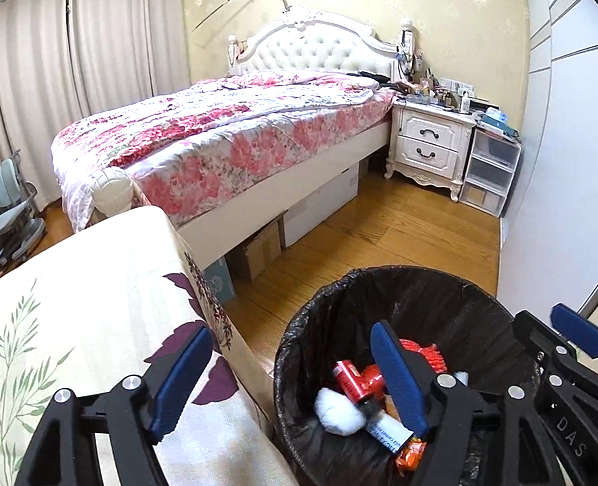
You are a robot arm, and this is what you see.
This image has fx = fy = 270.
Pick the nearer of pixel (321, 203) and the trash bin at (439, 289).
The trash bin at (439, 289).
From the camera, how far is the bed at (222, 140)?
Roughly 64.6 cm.
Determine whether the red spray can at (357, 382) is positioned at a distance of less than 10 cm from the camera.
No.
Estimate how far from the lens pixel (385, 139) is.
Roughly 161.3 cm.
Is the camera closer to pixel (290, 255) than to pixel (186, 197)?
No.
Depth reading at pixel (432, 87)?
Roughly 147.4 cm.
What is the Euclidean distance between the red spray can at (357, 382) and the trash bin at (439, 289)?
Roughly 14.4 cm.
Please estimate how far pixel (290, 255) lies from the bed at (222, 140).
Roughly 64.1 cm.
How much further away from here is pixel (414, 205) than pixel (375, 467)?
Roughly 132.2 cm.
